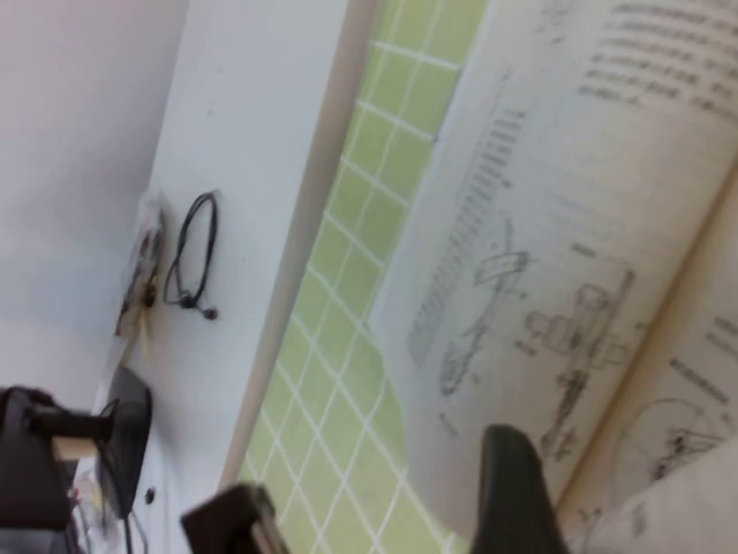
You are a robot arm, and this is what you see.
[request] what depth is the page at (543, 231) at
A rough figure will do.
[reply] 23 cm
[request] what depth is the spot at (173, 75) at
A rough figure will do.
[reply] 110 cm
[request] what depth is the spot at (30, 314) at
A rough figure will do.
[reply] 115 cm
